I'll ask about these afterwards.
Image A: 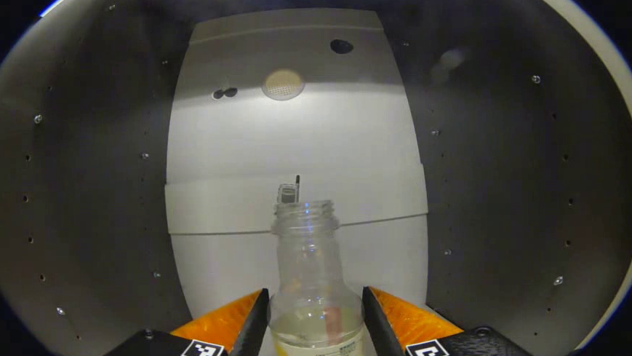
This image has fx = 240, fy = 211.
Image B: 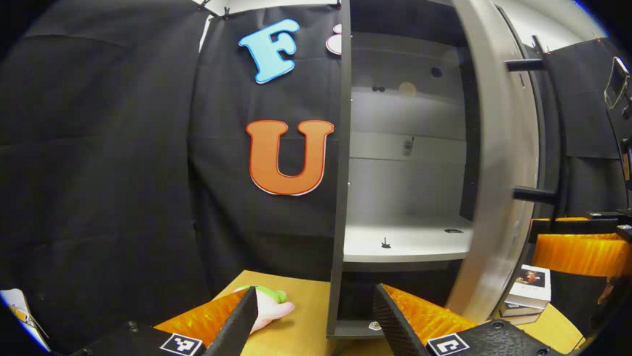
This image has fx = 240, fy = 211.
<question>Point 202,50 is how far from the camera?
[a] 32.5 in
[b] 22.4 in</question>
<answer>[a]</answer>
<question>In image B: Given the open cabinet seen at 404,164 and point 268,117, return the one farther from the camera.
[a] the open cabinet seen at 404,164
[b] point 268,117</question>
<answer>[b]</answer>
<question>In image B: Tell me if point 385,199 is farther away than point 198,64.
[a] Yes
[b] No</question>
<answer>[b]</answer>
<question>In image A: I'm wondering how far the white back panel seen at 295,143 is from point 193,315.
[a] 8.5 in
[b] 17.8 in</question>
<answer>[a]</answer>
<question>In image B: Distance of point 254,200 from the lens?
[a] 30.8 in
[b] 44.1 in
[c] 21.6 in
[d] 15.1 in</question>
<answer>[a]</answer>
